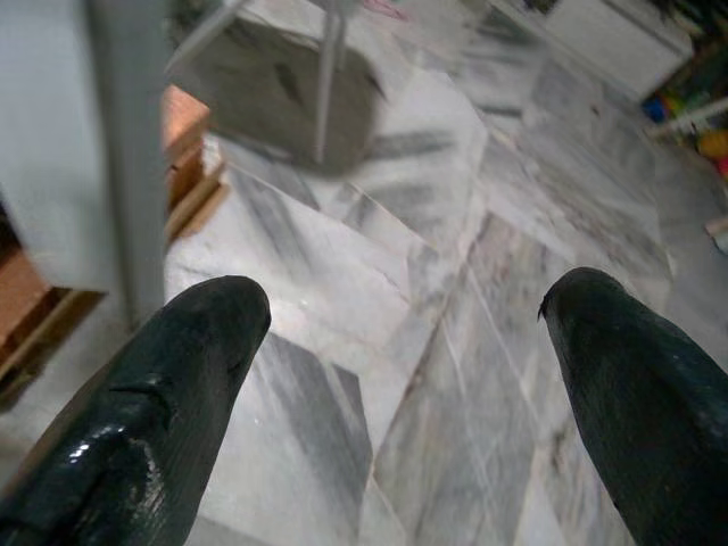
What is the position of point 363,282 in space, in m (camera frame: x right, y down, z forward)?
(-0.003, 0.025, 0.982)

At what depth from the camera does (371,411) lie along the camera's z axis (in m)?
0.86

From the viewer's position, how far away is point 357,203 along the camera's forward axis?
108.7cm

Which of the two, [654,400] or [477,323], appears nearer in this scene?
[654,400]

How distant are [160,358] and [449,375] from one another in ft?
3.08

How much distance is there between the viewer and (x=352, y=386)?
2.842ft

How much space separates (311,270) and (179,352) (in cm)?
88.6

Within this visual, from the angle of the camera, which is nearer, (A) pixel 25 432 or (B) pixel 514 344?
(A) pixel 25 432

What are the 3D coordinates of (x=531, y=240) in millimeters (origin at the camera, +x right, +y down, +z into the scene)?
(462, -84, 1275)

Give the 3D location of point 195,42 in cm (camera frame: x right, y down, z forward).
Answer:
(-31.4, -42.3, 84.6)

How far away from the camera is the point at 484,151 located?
1.39 m

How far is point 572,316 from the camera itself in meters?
0.09

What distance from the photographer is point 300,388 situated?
2.719ft

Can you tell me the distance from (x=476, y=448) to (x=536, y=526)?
0.582ft

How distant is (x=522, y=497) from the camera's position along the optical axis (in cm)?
89.3

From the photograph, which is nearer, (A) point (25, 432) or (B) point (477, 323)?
(A) point (25, 432)

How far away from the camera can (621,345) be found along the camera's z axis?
74mm

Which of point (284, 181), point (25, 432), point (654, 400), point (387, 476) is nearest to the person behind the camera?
point (654, 400)

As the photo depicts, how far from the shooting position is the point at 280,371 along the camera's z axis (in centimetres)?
82.9

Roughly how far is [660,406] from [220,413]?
0.07 m

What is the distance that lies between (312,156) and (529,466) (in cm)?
83.1

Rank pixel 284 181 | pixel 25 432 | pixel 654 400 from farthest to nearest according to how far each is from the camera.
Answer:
pixel 284 181 > pixel 25 432 > pixel 654 400

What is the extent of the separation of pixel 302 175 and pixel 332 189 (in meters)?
0.08
